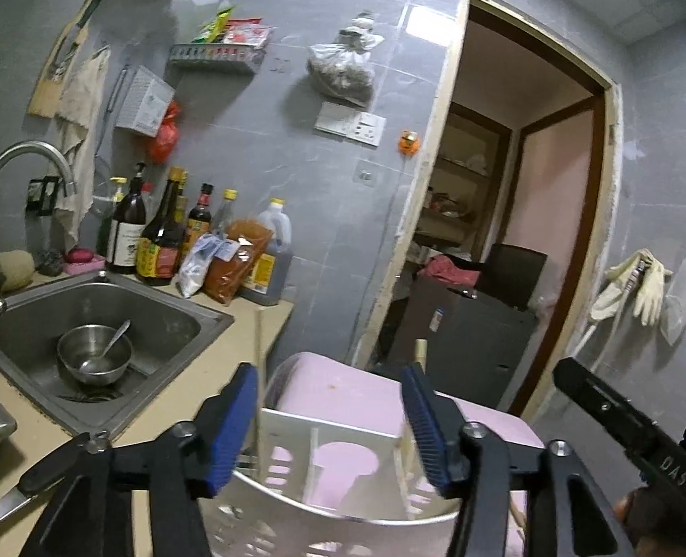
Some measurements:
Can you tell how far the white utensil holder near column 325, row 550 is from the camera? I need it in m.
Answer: about 0.119 metres
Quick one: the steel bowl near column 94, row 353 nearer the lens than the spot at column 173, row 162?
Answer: yes
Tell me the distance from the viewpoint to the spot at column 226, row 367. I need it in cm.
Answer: about 41.0 centimetres
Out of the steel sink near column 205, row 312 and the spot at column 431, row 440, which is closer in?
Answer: the spot at column 431, row 440
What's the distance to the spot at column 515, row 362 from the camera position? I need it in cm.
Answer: about 127.7 centimetres
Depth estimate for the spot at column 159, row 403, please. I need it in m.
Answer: about 0.281 metres
